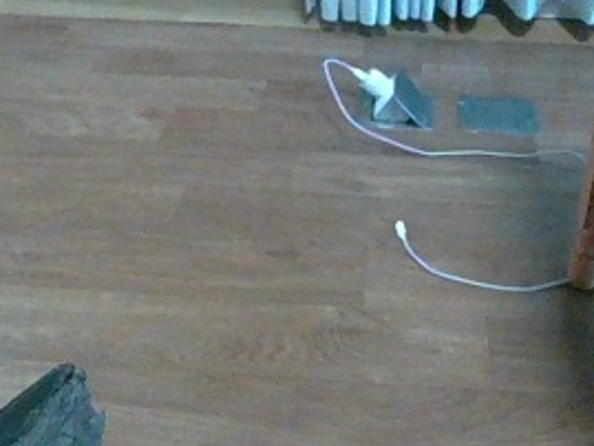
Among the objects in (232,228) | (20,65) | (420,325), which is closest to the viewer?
(420,325)

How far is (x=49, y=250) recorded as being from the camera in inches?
41.93

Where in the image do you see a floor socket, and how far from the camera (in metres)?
[497, 118], 1.355 metres

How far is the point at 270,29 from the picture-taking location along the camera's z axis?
1.65 m

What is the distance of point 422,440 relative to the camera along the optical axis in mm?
813

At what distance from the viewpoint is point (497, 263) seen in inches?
40.91

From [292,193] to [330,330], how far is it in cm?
27.7

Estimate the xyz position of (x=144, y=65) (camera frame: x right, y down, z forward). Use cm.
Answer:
(-25.4, -26.6, 150.7)

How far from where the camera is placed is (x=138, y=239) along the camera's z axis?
1.09 meters

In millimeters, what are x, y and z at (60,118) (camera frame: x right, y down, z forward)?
(-350, -156, 1342)

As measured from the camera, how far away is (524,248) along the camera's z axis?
1065 millimetres

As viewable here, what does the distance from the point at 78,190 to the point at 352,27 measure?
0.70m

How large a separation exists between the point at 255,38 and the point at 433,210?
629 millimetres

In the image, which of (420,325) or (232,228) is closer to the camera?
(420,325)

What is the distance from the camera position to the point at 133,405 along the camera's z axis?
86.1cm

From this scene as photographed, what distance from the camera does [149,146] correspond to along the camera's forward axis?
1273 mm

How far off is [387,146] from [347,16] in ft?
1.46

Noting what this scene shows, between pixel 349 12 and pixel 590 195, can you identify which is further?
pixel 349 12

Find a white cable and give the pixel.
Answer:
[464,281]
